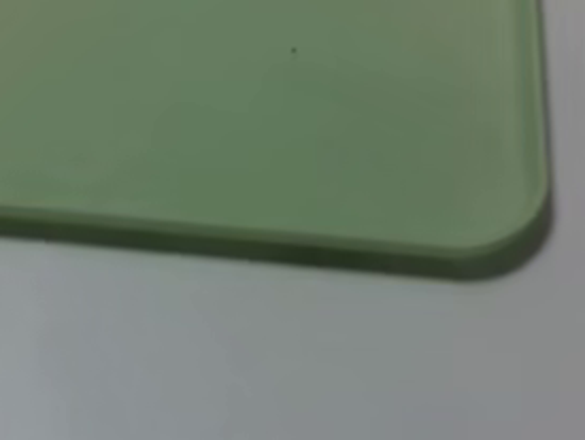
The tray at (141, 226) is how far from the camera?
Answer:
Along the camera's viewing axis, the tray at (141, 226) is 41.9 centimetres out.
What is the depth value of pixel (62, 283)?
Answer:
In this image, the depth of pixel (62, 283) is roughly 41.2 centimetres.
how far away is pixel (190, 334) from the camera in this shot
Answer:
Relative to the camera, pixel (190, 334) sits at a depth of 40.6 centimetres.
